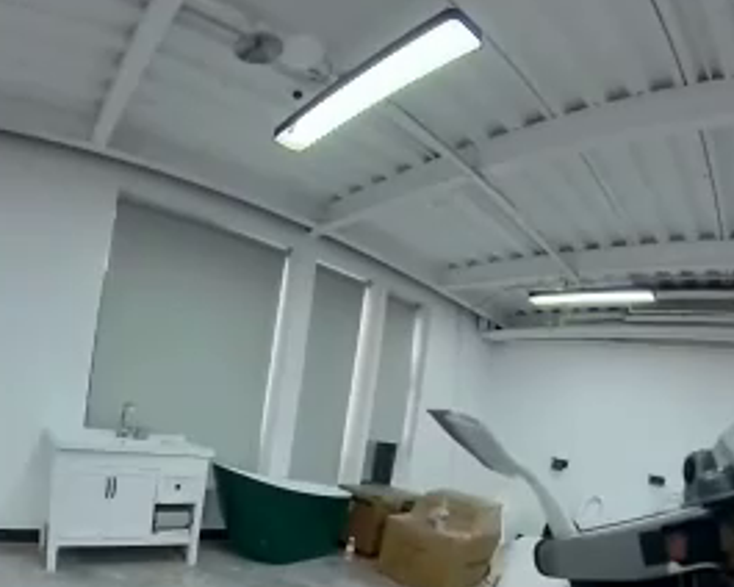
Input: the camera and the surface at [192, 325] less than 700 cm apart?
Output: yes
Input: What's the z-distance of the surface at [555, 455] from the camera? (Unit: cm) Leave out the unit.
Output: 466.9
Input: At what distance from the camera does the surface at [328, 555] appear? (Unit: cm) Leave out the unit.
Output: 281.5
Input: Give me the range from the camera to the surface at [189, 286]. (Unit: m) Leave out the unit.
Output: 2.987
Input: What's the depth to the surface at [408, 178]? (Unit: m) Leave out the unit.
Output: 3.091
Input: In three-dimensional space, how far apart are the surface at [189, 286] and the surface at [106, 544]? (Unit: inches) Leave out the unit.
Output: 76.0
